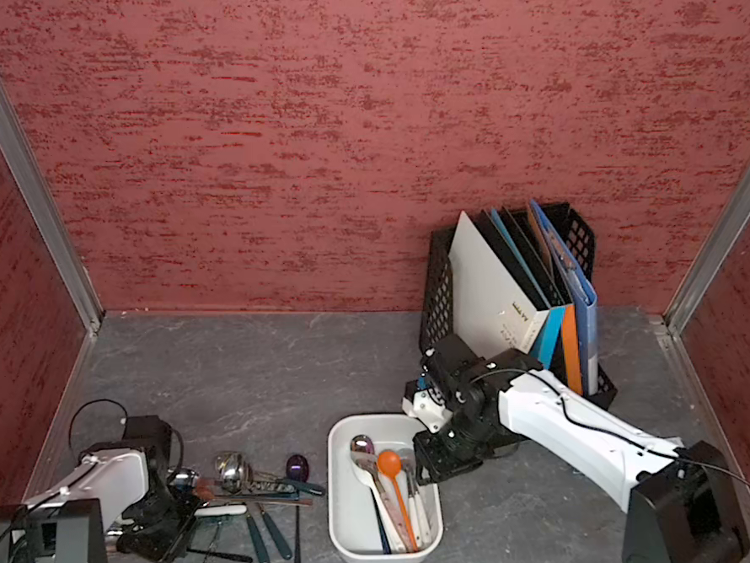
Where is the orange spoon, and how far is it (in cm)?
(388, 463), 99.5 cm
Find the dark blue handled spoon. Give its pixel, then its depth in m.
(361, 446), 1.014 m
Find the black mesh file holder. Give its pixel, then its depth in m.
(578, 225), 1.015 m
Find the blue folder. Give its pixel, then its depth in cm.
(586, 300), 84.5 cm
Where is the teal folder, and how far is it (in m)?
(549, 318), 0.826 m
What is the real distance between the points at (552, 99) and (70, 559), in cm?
87.6
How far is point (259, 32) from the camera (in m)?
0.839
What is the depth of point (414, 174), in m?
1.019
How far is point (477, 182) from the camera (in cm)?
103.1
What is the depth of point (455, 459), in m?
0.799
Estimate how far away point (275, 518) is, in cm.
94.7
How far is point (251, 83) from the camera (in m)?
0.895
